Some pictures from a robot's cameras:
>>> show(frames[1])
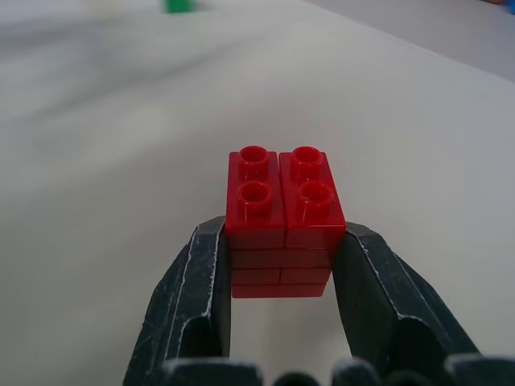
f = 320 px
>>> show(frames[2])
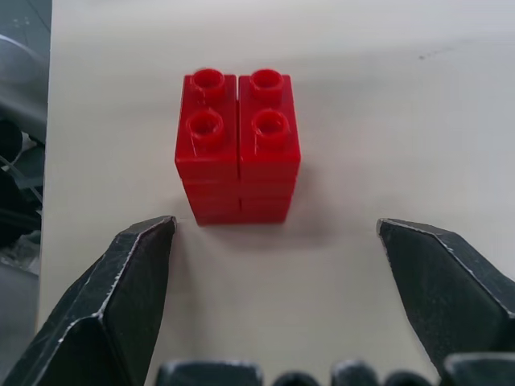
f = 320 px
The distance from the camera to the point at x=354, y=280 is 98 millimetres.
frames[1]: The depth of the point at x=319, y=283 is 97 millimetres.
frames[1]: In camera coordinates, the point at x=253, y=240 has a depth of 82 millimetres.
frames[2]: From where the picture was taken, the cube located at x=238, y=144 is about 83 millimetres away.
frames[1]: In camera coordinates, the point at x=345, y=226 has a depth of 79 millimetres.
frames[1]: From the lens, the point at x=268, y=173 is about 93 millimetres away.
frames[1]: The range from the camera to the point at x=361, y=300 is 70 millimetres.
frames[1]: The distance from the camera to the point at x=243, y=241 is 82 millimetres.
